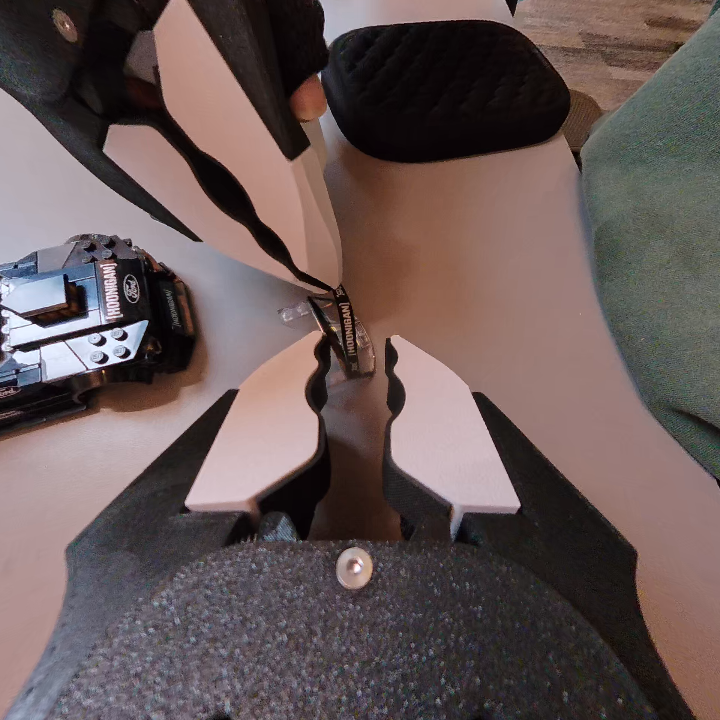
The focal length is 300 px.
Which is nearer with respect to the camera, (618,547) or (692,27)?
(618,547)

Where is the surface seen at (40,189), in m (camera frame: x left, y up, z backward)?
(0.187, 0.100, -0.176)

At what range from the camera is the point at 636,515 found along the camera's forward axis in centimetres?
14.6

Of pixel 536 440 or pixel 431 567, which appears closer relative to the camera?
pixel 431 567

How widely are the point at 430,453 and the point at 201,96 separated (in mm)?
117

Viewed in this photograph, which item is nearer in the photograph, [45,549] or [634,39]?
[45,549]

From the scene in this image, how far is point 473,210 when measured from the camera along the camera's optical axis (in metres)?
0.204

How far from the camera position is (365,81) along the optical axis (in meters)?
0.208

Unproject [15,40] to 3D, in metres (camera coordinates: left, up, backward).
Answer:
(0.095, 0.088, -0.083)

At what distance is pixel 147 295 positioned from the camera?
0.136m

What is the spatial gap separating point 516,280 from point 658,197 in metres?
0.078

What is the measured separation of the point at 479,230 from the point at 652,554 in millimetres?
195

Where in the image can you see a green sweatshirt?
[662,272]

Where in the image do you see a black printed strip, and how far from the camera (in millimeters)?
(350, 335), 147 millimeters

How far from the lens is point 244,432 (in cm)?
7.8

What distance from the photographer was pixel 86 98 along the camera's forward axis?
9.4 cm

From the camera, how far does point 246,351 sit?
0.156 m

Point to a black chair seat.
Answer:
[448,86]

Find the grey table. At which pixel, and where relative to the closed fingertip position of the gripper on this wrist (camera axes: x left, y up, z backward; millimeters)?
(448, 272), offset (-55, 44, -41)

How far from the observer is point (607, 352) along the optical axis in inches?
6.95

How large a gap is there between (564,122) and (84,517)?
41.3 centimetres

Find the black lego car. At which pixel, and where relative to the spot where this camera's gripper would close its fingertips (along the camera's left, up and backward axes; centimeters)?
[97, 323], offset (10.5, 0.6, 2.1)
